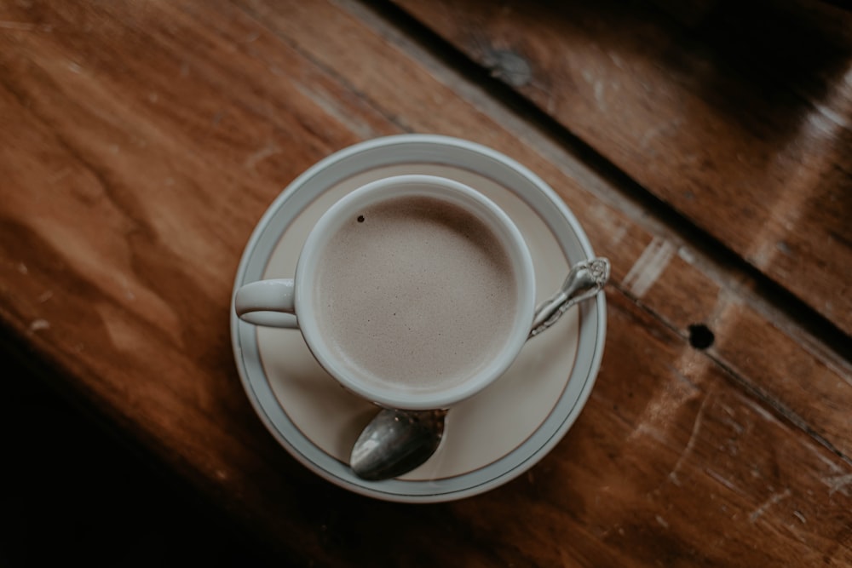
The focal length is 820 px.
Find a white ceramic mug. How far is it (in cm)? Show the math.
Pixel: (308, 293)
Endpoints: (234, 303), (533, 283)
Size in the image = √((533 − 234)² + (303 − 283)²) = 300 px
True size ≈ 11.3 cm
Distance from the camera = focal length × true size / size in the image = 820 × 11.3 / 300 = 30.9 cm
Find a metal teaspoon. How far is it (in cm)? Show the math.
Pixel: (426, 428)
Endpoints: (357, 474), (607, 262)
Size in the image = √((607 − 357)² + (474 − 262)²) = 328 px
True size ≈ 13.3 cm
Distance from the camera = focal length × true size / size in the image = 820 × 13.3 / 328 = 33.2 cm
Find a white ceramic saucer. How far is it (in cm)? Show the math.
Pixel: (471, 423)
Endpoints: (246, 247), (581, 405)
Size in the image = √((581 − 246)² + (405 − 247)²) = 370 px
True size ≈ 15.2 cm
Distance from the camera = focal length × true size / size in the image = 820 × 15.2 / 370 = 33.7 cm
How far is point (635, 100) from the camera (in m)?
0.372
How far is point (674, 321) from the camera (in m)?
0.362
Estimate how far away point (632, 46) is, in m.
0.374
